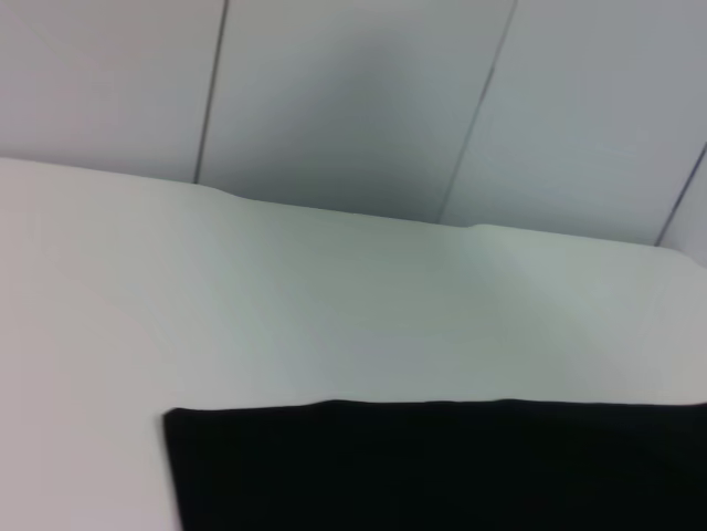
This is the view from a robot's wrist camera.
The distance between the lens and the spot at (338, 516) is 39.6 cm.
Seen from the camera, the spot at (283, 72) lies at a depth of 74.6 cm.
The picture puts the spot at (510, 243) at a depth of 89.8 cm.
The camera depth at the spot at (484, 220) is 95.3 cm.
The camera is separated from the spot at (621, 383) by 64.0 cm.
